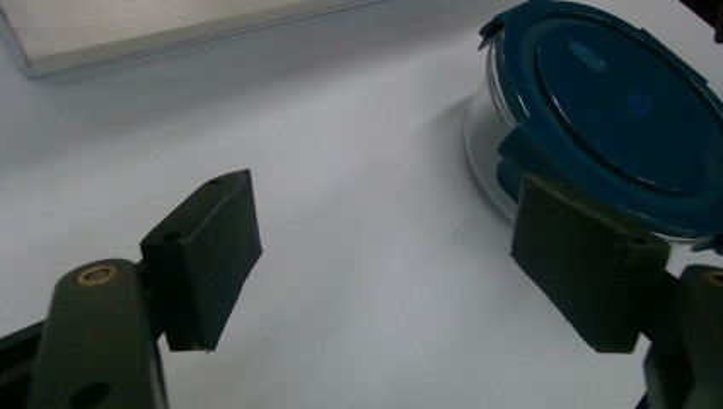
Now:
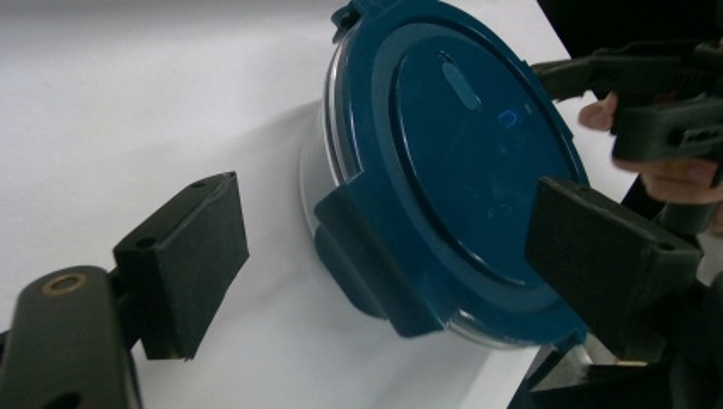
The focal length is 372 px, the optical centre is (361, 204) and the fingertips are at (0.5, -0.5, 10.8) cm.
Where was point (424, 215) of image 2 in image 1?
[578, 143]
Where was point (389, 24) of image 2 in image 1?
[523, 26]
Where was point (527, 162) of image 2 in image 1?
[663, 105]
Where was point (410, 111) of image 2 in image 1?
[552, 80]
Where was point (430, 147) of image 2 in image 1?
[574, 101]
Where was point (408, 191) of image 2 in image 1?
[563, 128]
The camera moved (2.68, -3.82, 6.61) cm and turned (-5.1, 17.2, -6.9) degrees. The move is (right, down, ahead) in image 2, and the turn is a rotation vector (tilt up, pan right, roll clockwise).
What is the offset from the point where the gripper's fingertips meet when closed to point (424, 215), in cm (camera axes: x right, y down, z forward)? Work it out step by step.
In image 1: (578, 143)
Lens distortion: small
Without the rotation = (578, 143) rotated by (5.1, -17.2, 6.9) degrees = (456, 135)
Parallax in y = 135 - 215 = -80 px
Pixels from centre = 135 - 204 = -69 px
Depth = (focal length * move down - pixels from centre * move ahead) / parallax = (372 * (-3.82) - (-69) * 6.61) / (-80) = (-1421.04 - (-456.09)) / (-80) = -964.95 / (-80) = 12.1 cm
Right of the camera = (x - centre x) * depth / focal length = (424 - 361) * 12.1 / 372 = 2.0 cm
Down from the camera = (y - centre y) * depth / focal length = (215 - 204) * 12.1 / 372 = 0.4 cm
Offset = (right, down, depth) - fingertips = (2.0, 0.4, 12.1) - (0.5, -0.5, 10.8) = (1.5, 0.9, 1.3) cm
Is that point where the fingertips would close? maybe
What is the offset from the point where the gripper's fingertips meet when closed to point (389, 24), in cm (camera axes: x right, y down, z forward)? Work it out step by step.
In image 1: (523, 26)
Lens distortion: small, but the parallax is too slight for a reliable depth
Depth by eye: about 13.5 cm
Right of the camera = (x - centre x) * depth / focal length = (389 - 361) * 13.5 / 372 = 1.0 cm
Down from the camera = (y - centre y) * depth / focal length = (24 - 204) * 13.5 / 372 = -6.5 cm
Offset = (right, down, depth) - fingertips = (1.0, -6.5, 13.5) - (0.5, -0.5, 10.8) = (0.5, -6.0, 2.7) cm
Is that point where the fingertips would close? no
